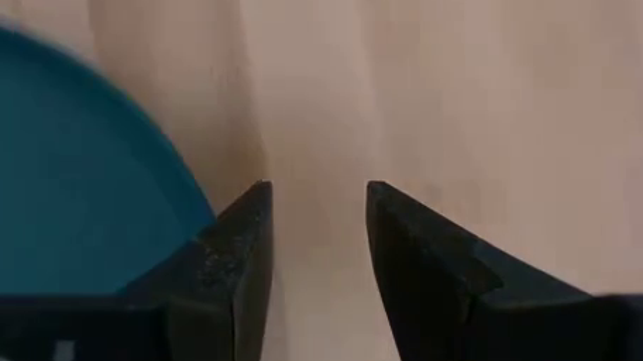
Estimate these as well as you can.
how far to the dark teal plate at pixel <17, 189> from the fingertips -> 10.9 centimetres away.
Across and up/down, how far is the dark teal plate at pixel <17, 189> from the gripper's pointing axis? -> Move 10.0 centimetres left and 2.0 centimetres down.
